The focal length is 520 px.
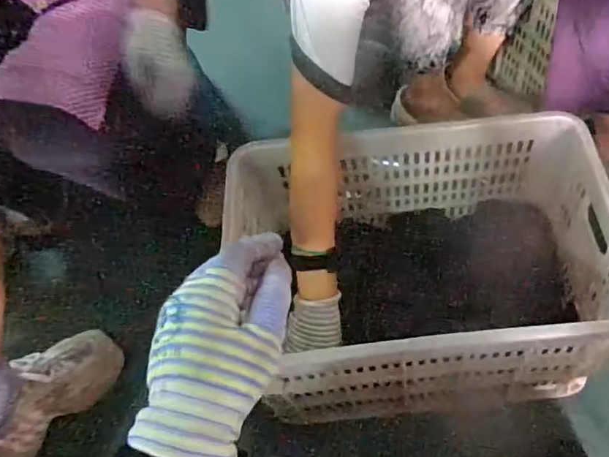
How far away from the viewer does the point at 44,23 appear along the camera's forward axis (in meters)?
0.86

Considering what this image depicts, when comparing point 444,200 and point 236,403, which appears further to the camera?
point 444,200

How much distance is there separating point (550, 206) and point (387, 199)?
0.948ft

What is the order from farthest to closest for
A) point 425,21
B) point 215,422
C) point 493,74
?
point 493,74 > point 425,21 > point 215,422

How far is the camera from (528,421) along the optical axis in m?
0.74

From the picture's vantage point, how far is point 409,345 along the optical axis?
1.970ft

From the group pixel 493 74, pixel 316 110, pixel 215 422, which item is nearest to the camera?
pixel 215 422

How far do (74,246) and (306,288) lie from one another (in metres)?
0.54

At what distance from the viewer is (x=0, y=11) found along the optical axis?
35.10 inches

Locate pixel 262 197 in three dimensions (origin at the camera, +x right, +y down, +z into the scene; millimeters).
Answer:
(-57, -47, 826)

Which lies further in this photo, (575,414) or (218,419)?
(575,414)

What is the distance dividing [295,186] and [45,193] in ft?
1.69

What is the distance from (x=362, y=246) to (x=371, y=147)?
7.97 inches

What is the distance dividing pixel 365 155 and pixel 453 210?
0.23m

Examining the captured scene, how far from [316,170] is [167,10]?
319 mm

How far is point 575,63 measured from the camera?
32.03 inches

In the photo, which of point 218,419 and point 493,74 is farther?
point 493,74

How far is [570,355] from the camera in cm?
63.6

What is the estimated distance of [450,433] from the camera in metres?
0.77

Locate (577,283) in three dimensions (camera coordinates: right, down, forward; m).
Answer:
(0.433, 0.086, 0.750)

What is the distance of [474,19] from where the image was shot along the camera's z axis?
100.6 cm

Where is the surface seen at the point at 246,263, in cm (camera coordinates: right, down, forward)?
(-3.4, 2.3, 34.1)

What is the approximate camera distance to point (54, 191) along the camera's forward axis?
102.5 cm
